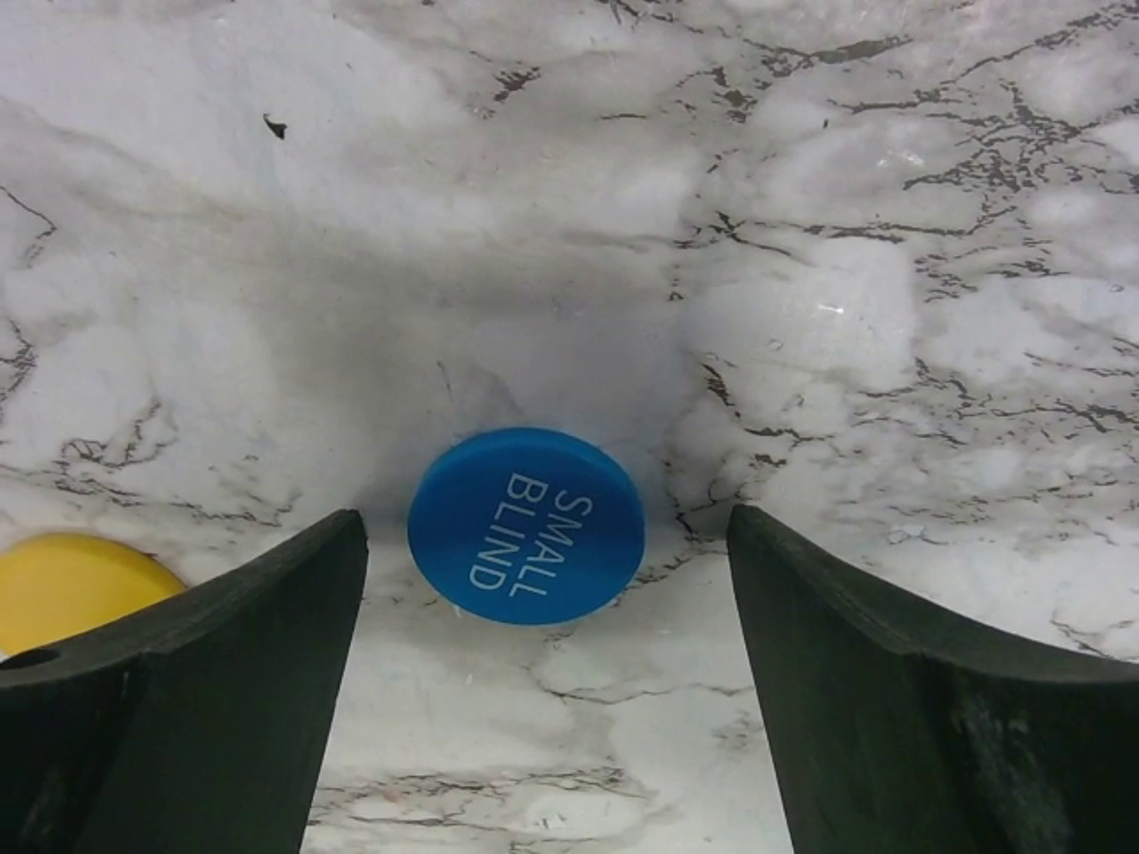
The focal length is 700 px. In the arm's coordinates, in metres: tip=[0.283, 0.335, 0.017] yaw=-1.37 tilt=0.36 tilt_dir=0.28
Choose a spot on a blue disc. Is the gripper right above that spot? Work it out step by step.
Blue disc: pixel (527, 520)
Going straight down, the gripper lands at: (545, 522)
Gap right in the picture ≈ -0.004 m
Gap up in the picture ≈ 0.003 m
Picture right, in the arm's axes = (cos(yaw), sin(yaw)) = (cos(-1.37), sin(-1.37)) = (0.199, -0.980)
Picture up, in the arm's axes = (-sin(yaw), cos(yaw)) = (0.980, 0.199)
Move = gap right × picture right + gap up × picture up = -0.004 × (0.199, -0.980) + 0.003 × (0.980, 0.199) = (0.002, 0.005) m
Goal = tip + move = (0.283, 0.335) + (0.002, 0.005) = (0.285, 0.340) m
Length of the move = √(0.002² + 0.005²) = 0.005 m
Lined up (within 0.02 m)? 0.005 < 0.02, so yes
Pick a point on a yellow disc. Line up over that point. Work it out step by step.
Yellow disc: pixel (68, 586)
Going straight down, the gripper lands at: (545, 522)
Gap right in the picture ≈ -0.108 m
Gap up in the picture ≈ -0.016 m
Picture right, in the arm's axes = (cos(yaw), sin(yaw)) = (cos(-1.37), sin(-1.37)) = (0.199, -0.980)
Picture up, in the arm's axes = (-sin(yaw), cos(yaw)) = (0.980, 0.199)
Move = gap right × picture right + gap up × picture up = -0.108 × (0.199, -0.980) + (-0.016) × (0.980, 0.199) = (-0.037, 0.103) m
Goal = tip + move = (0.283, 0.335) + (-0.037, 0.103) = (0.246, 0.438) m
Length of the move = √((-0.037)² + 0.103²) = 0.109 m
Lined up before moving (within 0.02 m)? 0.109 ≥ 0.02, so no
